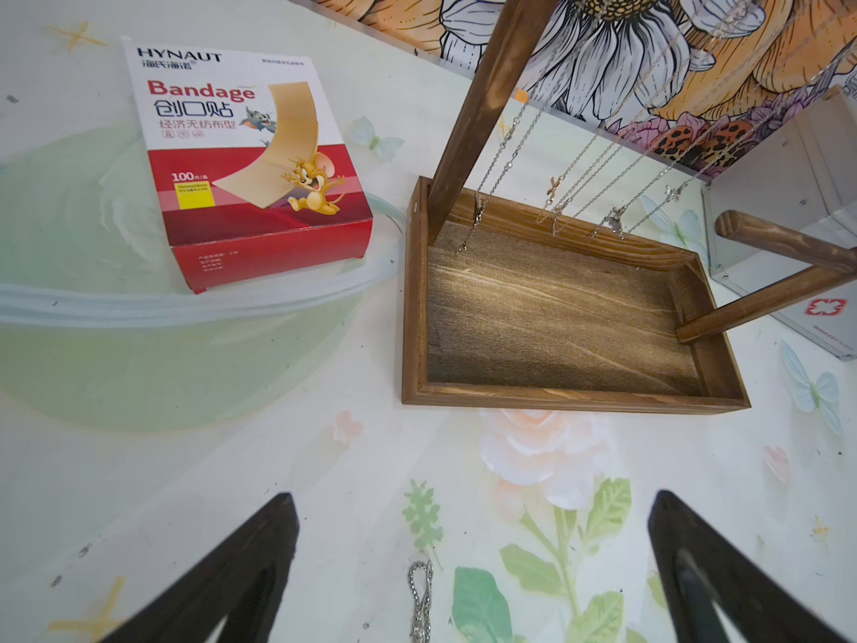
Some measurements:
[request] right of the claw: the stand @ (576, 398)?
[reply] Yes.
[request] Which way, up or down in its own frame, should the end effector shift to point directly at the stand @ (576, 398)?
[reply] It's down.
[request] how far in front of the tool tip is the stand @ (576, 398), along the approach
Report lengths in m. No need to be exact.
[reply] Something like 0.13 m.
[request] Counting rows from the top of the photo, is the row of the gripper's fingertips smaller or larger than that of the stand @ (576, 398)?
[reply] The row number is larger for the gripper's fingertips.
